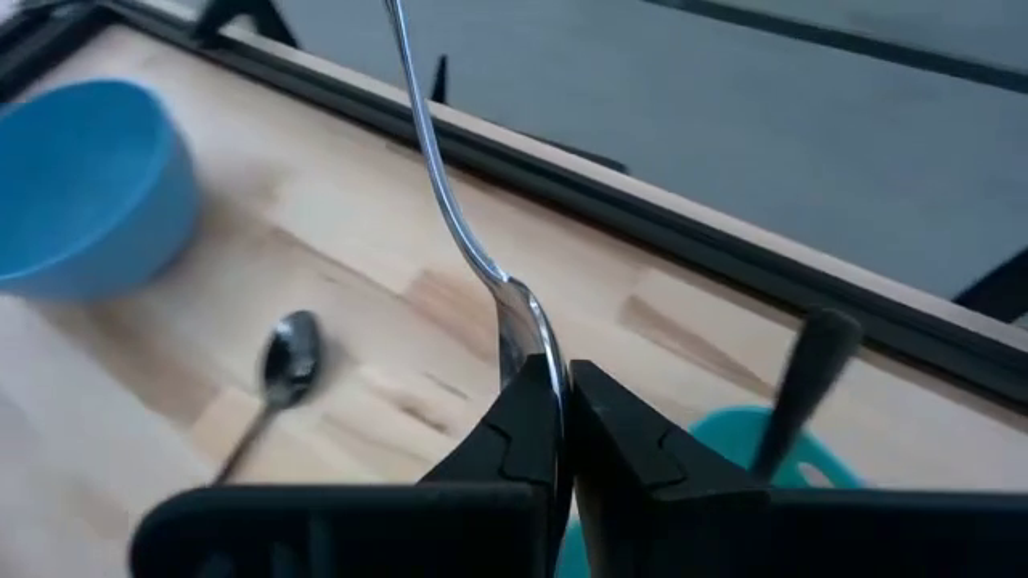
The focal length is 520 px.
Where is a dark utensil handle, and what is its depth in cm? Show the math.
Location: (807, 374)
Endpoints: (776, 470), (840, 312)
Apparent span = √((840 − 776)² + (470 − 312)²) = 170 px
Physical span ≈ 6.4 cm
Depth = focal length × physical span / apparent span = 520 × 6.4 / 170 = 19.6 cm
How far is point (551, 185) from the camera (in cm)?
31.8
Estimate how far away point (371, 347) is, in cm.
30.0
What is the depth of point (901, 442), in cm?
24.3
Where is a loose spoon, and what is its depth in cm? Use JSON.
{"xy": [285, 357], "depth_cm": 28.6}
